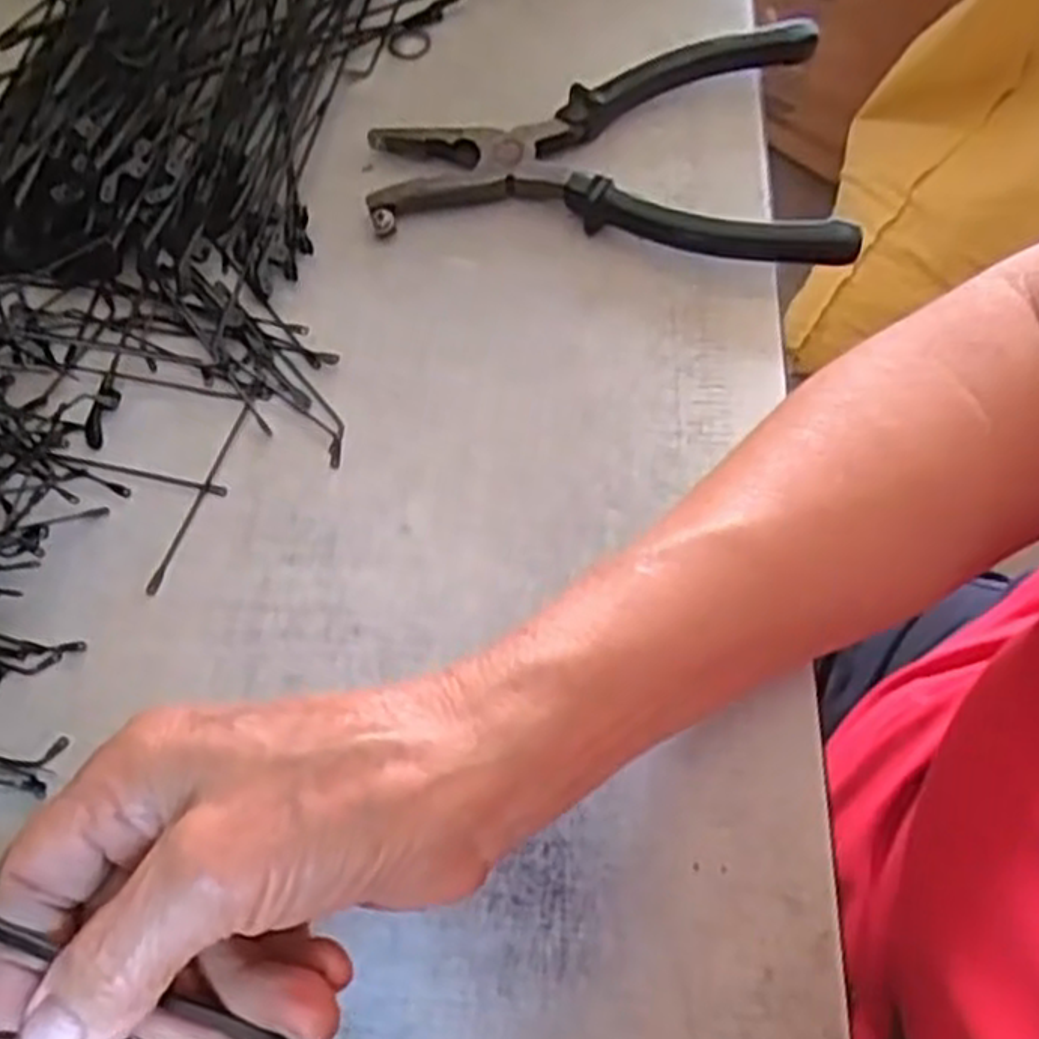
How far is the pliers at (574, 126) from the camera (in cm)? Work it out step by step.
Edges: (369, 146), (818, 45)
True span across the line of sight ≈ 17.4 cm
Span in the image = √((818 − 369)² + (146 − 45)²) = 460 px
Focal length ≈ 1050 px
Depth = focal length × true span ÷ span in the image = 1050 × 17.4 ÷ 460 = 39.7 cm
